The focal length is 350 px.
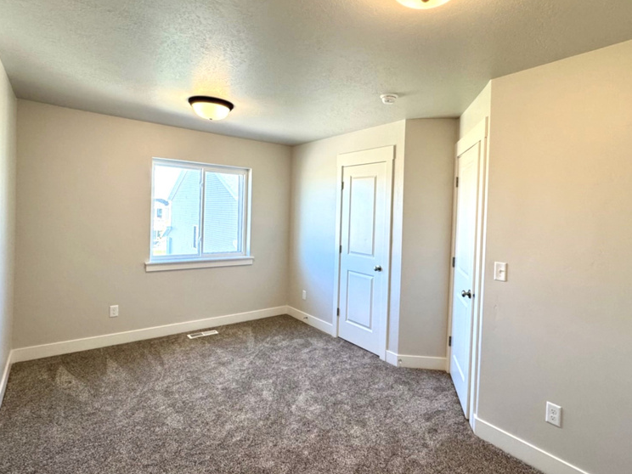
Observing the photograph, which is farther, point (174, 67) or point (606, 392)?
point (174, 67)

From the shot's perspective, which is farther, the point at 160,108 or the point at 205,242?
the point at 205,242

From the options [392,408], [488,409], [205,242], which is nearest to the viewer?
[488,409]

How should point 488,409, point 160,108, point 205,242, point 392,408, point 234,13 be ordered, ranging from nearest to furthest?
point 234,13 < point 488,409 < point 392,408 < point 160,108 < point 205,242

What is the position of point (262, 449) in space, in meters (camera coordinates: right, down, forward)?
(-0.31, 1.28, 2.21)

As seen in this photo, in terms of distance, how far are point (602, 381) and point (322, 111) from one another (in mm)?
2723

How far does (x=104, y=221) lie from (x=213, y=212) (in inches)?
44.9

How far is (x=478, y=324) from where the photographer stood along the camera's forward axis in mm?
2319

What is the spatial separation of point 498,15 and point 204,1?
1.31 m

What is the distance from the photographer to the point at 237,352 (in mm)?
3652

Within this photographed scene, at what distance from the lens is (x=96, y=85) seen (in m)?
2.71

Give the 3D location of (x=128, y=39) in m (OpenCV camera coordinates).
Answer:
(-1.01, -1.08, 1.93)

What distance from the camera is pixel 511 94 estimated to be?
203cm

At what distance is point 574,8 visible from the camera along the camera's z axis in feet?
4.45

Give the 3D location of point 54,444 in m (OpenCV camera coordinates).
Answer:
(-1.54, 1.23, 2.28)

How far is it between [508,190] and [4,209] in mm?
3543

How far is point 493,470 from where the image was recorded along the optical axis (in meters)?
1.98

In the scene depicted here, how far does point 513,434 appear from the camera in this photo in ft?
6.91

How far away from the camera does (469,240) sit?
2606mm

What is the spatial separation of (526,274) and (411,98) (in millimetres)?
1531

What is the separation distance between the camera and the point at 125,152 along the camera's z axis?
12.2ft

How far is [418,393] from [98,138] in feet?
12.5

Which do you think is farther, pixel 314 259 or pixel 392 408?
pixel 314 259
